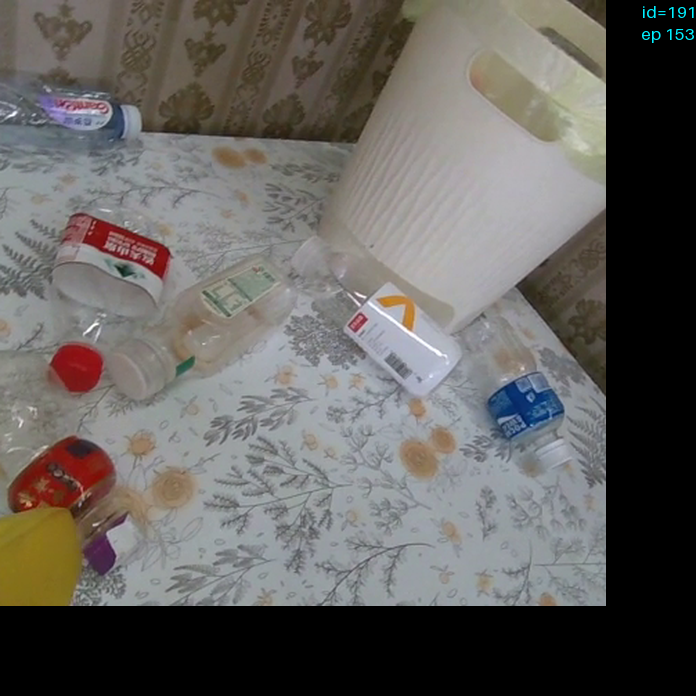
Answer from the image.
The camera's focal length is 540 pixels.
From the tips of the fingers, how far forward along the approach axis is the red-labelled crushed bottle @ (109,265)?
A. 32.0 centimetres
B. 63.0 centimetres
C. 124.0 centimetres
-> A
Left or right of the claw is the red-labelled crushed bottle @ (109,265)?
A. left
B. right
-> A
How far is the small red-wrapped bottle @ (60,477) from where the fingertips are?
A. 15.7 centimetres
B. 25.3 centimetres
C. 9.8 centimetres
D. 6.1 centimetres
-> B
